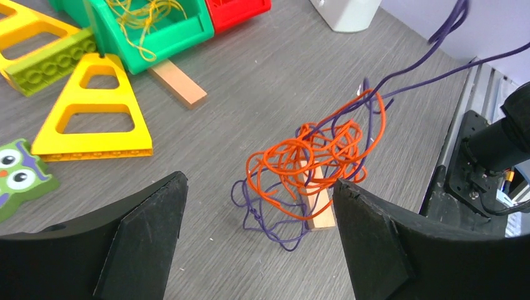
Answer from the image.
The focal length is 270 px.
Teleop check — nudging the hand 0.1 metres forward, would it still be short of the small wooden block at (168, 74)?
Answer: yep
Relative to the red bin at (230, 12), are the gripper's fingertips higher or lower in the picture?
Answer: lower
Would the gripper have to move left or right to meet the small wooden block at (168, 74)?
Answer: left
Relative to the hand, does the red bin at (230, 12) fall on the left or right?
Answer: left
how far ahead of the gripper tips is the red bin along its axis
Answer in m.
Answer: 0.288
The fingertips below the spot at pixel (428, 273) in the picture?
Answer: nope
